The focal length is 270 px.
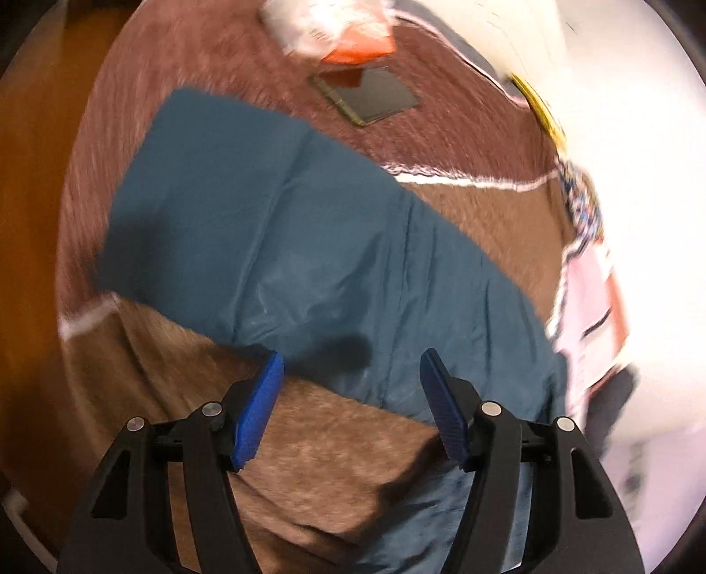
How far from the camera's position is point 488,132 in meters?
0.381

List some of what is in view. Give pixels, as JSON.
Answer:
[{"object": "orange-white packet", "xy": [348, 31]}]

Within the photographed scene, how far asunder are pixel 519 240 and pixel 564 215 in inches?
31.94

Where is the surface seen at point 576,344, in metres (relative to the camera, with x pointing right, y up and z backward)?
(0.644, -0.164, -0.578)

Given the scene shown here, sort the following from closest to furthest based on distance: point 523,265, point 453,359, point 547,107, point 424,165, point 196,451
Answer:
point 196,451 < point 453,359 < point 424,165 < point 523,265 < point 547,107

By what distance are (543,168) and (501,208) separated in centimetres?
82.5

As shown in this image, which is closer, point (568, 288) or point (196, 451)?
point (196, 451)

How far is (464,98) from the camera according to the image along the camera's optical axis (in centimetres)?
34.0

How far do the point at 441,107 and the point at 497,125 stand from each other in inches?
10.66

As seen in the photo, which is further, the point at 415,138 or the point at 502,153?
the point at 502,153

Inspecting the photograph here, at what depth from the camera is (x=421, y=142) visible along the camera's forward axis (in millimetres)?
239

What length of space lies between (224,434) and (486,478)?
0.066m

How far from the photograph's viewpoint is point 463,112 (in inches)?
12.60

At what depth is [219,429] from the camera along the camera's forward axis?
0.060 metres

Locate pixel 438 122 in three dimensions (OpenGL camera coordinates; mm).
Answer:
(101, 196, -269)

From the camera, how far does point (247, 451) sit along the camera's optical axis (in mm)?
63

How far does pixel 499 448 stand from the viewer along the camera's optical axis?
0.051 metres

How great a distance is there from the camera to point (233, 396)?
0.076 metres
